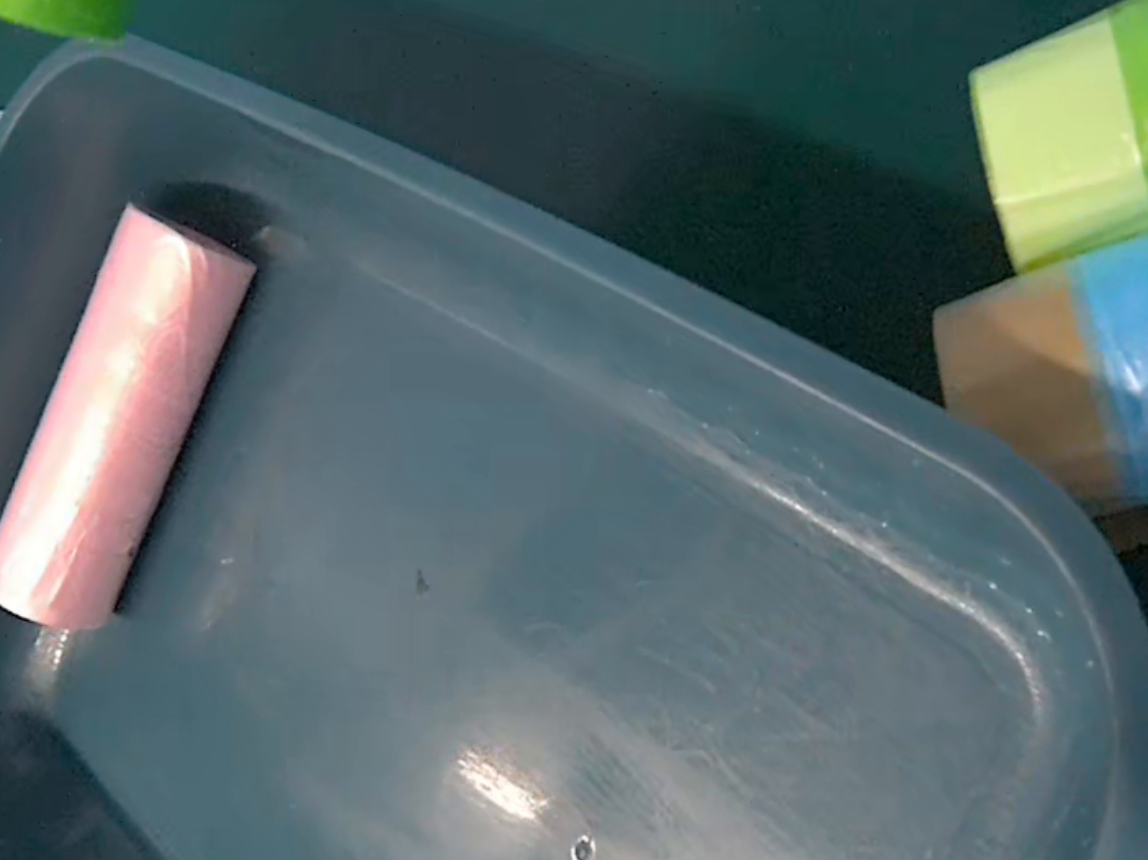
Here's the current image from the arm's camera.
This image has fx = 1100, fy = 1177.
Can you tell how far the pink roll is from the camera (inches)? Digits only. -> 13.2
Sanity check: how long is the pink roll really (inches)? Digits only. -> 5.0
